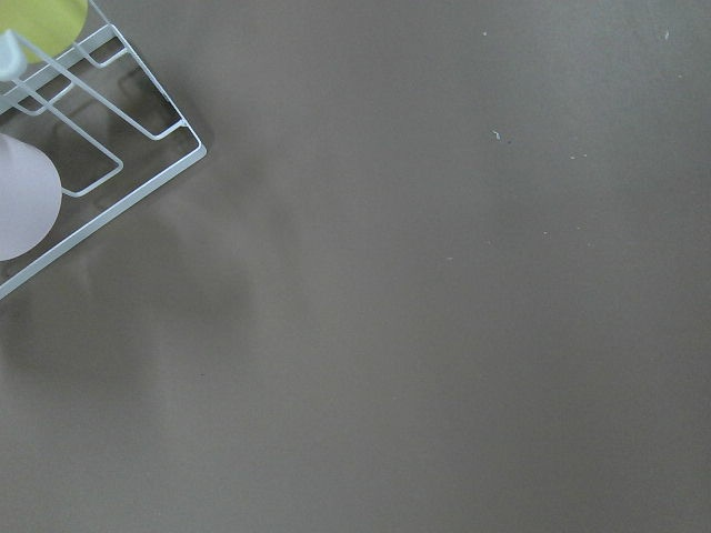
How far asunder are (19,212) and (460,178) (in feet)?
0.95

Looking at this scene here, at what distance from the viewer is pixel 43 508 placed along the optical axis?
1.195ft

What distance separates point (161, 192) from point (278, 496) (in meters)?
0.24

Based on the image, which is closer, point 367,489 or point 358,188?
point 367,489

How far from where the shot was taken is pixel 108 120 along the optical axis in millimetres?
405

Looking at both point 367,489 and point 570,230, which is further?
point 570,230

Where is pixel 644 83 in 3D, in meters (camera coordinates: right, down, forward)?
(0.225, -0.145, 0.402)

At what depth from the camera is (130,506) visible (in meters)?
0.36

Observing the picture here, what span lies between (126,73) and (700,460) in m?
0.52

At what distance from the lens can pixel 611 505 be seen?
357 millimetres

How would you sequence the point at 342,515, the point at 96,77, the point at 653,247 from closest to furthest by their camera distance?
1. the point at 342,515
2. the point at 653,247
3. the point at 96,77

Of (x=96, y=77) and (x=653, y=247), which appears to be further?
(x=96, y=77)

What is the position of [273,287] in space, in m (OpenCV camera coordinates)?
(-0.061, 0.013, 0.384)

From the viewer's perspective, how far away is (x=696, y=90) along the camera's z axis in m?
0.40

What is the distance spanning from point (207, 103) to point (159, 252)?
123 mm

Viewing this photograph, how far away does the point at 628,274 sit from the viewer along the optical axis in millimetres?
380

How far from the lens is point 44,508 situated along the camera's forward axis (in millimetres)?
364

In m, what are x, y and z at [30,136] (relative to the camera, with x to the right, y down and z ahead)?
(-0.256, -0.105, 0.405)

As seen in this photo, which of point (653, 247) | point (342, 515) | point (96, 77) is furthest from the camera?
point (96, 77)

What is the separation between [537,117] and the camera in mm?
399

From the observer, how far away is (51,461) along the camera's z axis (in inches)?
14.53

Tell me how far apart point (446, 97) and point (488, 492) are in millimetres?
294
